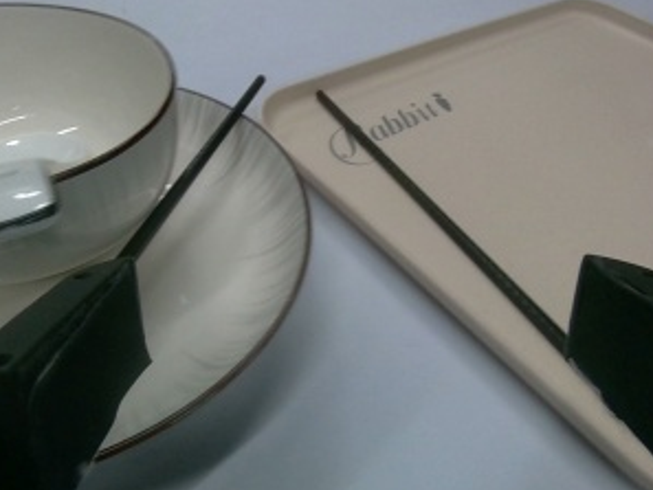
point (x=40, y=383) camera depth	6.0 centimetres
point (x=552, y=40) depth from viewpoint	39.2 centimetres
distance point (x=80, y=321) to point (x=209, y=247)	12.6 centimetres
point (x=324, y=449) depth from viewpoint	15.6 centimetres
